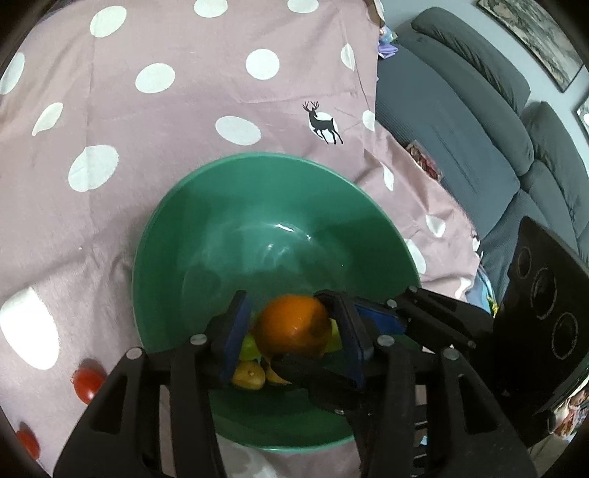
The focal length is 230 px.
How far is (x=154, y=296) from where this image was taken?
0.105 m

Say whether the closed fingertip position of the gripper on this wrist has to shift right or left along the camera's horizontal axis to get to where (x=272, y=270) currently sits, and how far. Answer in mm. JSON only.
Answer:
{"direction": "left", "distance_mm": 21}

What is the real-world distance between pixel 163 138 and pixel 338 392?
0.298 m

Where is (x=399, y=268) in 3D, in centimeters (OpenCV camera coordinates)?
(9.4, 2.5, 18.9)

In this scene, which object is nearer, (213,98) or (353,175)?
(213,98)

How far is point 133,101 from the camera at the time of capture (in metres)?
0.216

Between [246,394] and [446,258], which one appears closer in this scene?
[246,394]

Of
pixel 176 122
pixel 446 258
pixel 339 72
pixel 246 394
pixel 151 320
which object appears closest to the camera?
pixel 151 320

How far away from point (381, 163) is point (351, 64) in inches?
9.44

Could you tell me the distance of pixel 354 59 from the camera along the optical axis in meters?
0.373

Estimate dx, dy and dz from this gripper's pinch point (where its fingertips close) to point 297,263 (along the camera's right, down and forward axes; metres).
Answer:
(0.002, -0.012, 0.088)

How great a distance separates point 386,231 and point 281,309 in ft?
0.436

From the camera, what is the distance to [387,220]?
19.2 centimetres

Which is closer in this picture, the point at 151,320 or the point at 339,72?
the point at 151,320

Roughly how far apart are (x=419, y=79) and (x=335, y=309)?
754mm

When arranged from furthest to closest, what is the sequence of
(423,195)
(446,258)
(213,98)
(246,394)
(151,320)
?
1. (423,195)
2. (446,258)
3. (213,98)
4. (246,394)
5. (151,320)

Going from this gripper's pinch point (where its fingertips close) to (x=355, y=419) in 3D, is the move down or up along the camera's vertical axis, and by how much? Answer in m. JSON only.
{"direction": "down", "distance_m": 0.040}

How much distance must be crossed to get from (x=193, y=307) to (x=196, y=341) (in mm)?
86

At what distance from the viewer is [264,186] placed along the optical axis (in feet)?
0.606

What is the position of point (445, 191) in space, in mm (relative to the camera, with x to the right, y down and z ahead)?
(386, -127, 480)

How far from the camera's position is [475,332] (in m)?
0.102

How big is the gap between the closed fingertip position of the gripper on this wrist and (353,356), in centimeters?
6.0

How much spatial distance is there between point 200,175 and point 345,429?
7.08 inches

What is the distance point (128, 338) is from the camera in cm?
10.5

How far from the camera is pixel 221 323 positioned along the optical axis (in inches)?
3.50

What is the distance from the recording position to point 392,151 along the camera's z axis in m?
0.508

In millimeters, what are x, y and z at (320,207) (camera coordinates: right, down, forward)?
(24, -32, 213)
